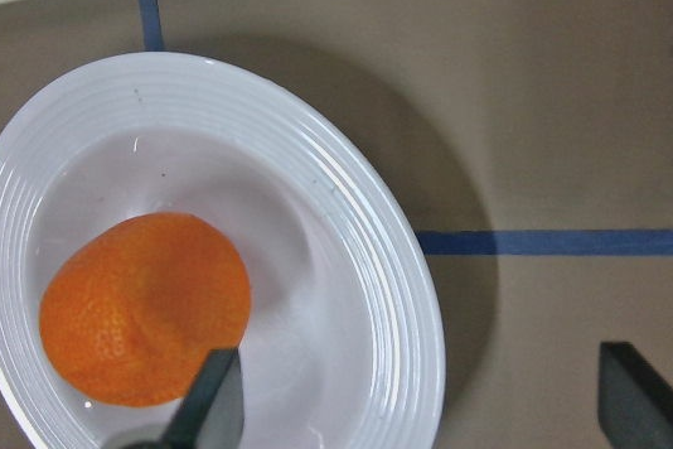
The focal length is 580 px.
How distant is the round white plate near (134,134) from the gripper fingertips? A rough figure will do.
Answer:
approx. 0.15 m
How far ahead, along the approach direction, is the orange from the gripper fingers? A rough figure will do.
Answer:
approx. 0.04 m
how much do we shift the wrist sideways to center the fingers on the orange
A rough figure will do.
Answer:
left: 0.09 m
